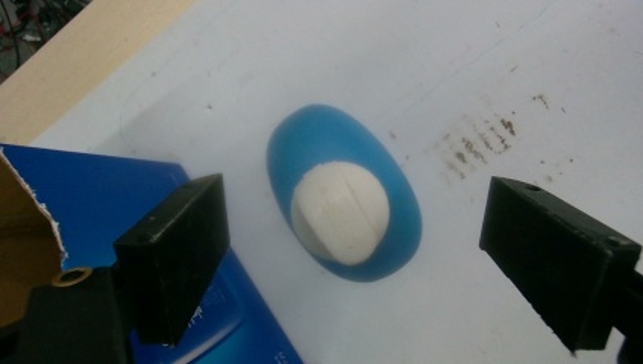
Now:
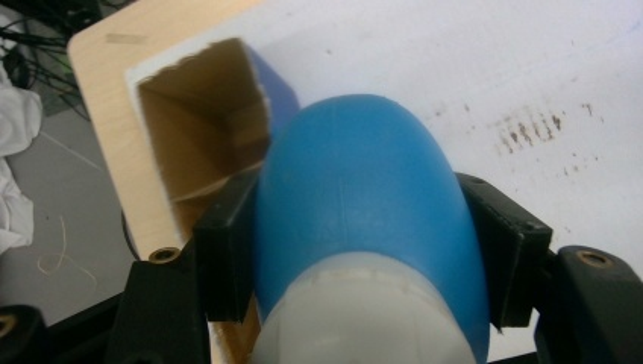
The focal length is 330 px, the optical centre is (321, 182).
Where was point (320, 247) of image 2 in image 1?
moved
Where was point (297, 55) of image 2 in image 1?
[174, 119]
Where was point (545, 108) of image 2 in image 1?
[488, 112]
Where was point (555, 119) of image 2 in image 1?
[505, 122]
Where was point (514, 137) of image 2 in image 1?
[461, 157]
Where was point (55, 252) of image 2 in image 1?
out of view
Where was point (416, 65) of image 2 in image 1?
[317, 98]
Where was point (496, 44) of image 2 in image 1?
[407, 49]
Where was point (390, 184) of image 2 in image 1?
moved
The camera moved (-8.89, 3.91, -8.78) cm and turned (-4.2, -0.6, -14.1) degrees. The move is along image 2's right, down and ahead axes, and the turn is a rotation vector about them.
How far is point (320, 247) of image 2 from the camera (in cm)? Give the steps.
Same point in image 1: it moved, so can't triangulate
Depth by eye ≈ 7.0 cm
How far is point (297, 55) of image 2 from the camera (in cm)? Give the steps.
Same point in image 1: (174, 119)
Lens distortion: small
With the camera's turn undone = (174, 119) rotated by (4.2, 0.6, 14.1) degrees = (198, 60)
Disparity in x = 198 - 297 = -99 px
Pixels from centre = 198 - 321 = -123 px
Depth = (focal length · move right - pixels from centre · move ahead) / disparity = (330 · (-8.89) - (-123) · (-8.78)) / (-99) = (-2933.7 - 1079.94) / (-99) = -4013.64 / (-99) = 40.5 cm
